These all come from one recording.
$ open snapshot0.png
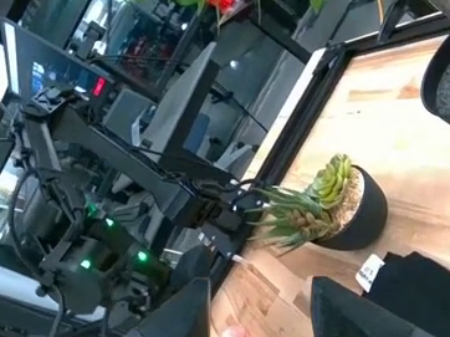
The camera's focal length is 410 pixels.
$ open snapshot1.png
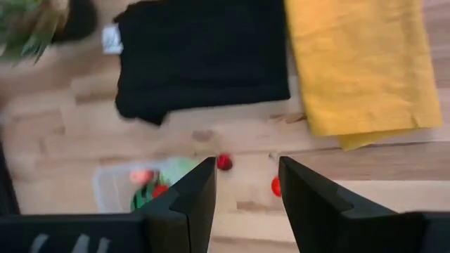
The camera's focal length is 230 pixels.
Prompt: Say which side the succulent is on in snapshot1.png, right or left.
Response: left

